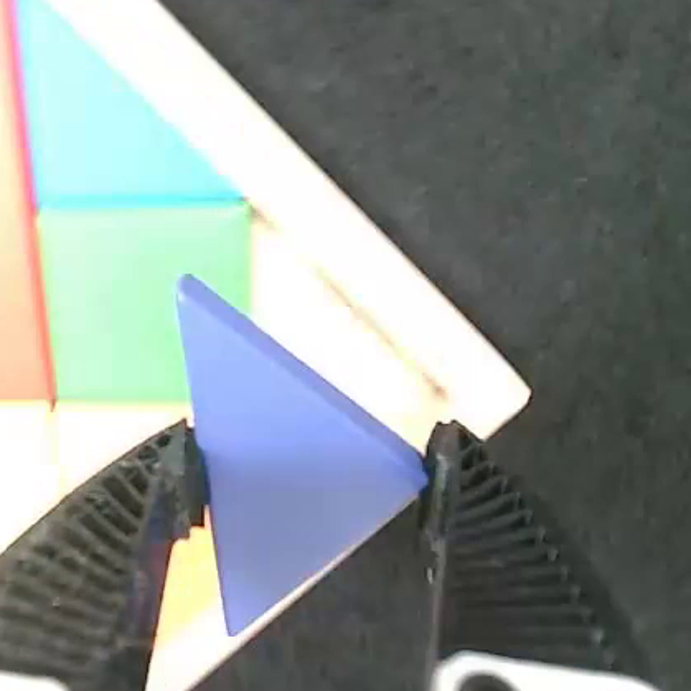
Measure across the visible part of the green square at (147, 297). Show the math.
Actual size ≈ 3.7 cm
Edges: (144, 209), (152, 401)
Apparent size = √((152 − 144)² + (401 − 209)²) = 192 px
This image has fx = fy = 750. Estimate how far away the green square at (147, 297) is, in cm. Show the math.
Distance from the camera = focal length × actual size ÷ apparent size = 750 × 3.7 ÷ 192 = 14.5 cm
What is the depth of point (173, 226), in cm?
13.4
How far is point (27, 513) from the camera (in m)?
0.155
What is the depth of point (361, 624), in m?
0.167
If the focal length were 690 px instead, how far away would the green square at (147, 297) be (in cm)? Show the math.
Distance from the camera = focal length × actual size ÷ apparent size = 690 × 3.7 ÷ 192 = 13.3 cm
